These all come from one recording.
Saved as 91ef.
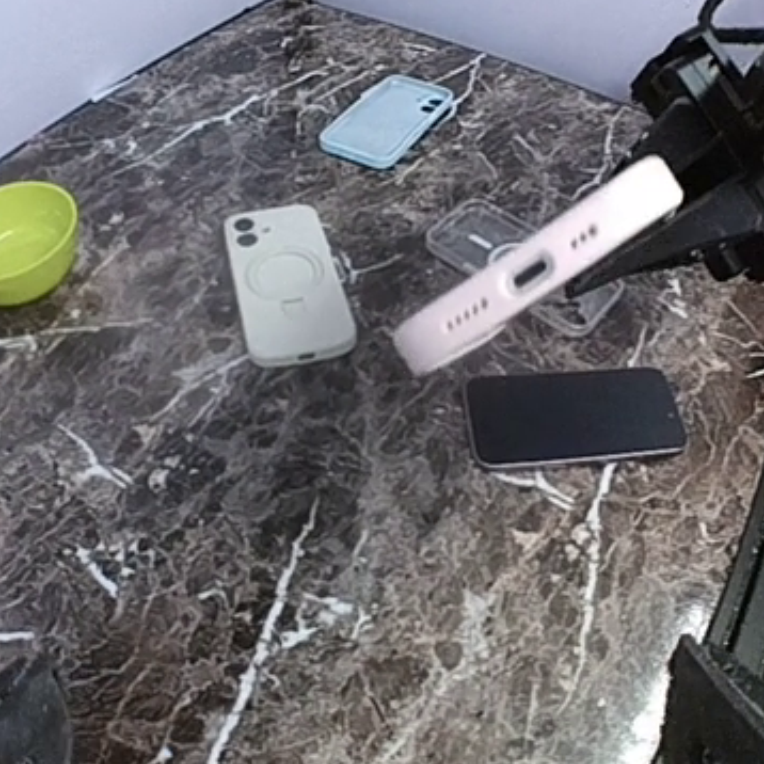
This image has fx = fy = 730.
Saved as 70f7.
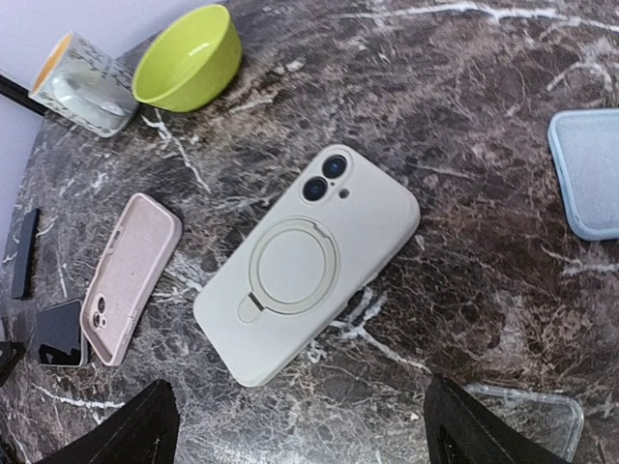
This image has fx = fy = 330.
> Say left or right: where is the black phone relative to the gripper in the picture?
left
